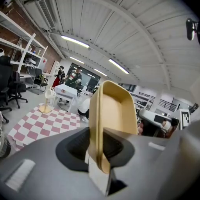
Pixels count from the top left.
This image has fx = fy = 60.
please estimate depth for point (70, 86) It's about 203.3 centimetres away.
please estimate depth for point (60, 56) It's about 368.0 centimetres away.
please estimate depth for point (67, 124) It's about 59.1 centimetres away.
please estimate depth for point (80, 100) It's about 363.2 centimetres away.
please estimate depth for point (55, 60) It's about 337.7 centimetres away.
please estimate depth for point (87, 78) It's about 481.5 centimetres away.
